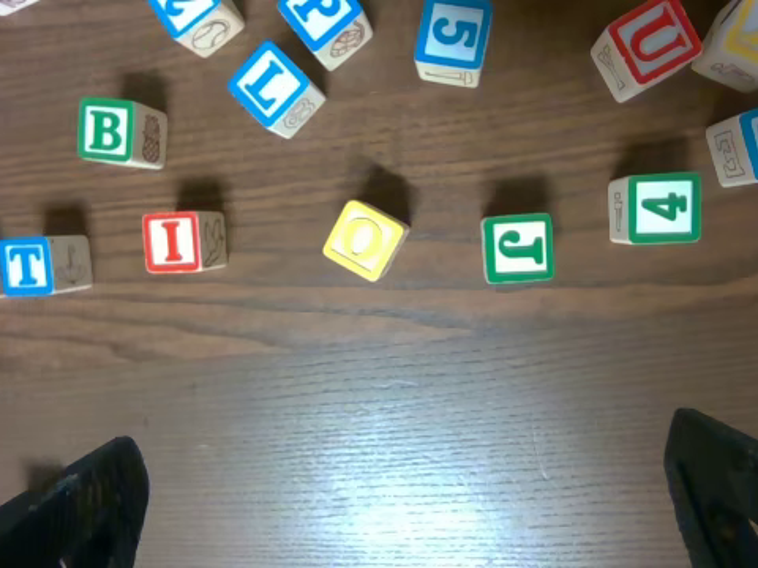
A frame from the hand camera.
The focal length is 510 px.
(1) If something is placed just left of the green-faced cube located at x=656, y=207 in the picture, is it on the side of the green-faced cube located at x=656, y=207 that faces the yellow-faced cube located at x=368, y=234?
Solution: Yes
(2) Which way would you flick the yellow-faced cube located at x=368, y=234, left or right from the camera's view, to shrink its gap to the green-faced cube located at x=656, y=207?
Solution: Right
